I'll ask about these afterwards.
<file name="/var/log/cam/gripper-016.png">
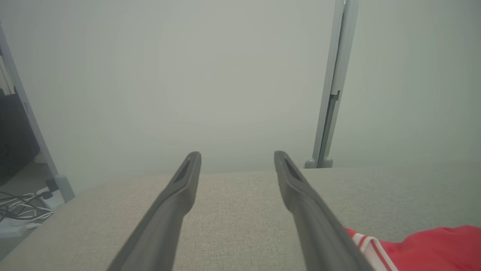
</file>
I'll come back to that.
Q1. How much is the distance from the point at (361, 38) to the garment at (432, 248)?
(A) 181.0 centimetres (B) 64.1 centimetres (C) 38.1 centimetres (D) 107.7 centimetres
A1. B

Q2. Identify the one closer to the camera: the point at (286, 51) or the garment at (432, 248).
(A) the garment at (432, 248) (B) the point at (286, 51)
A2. A

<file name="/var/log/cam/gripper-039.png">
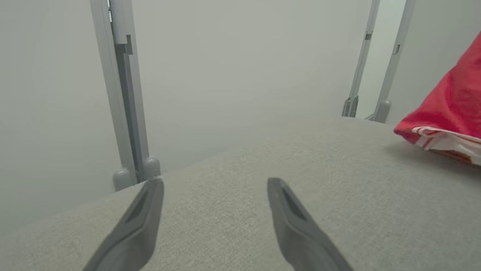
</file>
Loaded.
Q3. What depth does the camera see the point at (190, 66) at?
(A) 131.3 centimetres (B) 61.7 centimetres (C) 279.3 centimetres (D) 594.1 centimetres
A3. B

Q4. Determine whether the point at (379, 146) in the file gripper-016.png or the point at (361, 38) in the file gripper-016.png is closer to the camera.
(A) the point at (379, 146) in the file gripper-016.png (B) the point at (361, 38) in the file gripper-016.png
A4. B

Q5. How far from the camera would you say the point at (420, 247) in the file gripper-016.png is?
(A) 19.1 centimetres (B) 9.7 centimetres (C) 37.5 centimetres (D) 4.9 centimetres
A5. A

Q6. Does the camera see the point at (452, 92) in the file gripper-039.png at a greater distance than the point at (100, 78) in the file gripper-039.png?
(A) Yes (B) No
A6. B

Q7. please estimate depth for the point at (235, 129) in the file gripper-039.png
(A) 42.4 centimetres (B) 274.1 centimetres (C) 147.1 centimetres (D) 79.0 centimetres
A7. D

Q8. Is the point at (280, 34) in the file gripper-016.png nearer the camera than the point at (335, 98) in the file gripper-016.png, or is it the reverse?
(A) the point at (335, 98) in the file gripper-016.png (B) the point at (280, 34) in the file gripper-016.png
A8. B

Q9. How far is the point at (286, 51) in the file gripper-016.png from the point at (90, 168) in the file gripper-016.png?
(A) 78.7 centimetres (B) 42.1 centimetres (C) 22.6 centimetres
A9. A

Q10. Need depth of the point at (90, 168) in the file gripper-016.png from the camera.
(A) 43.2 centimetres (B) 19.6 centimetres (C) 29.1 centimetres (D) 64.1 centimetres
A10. D

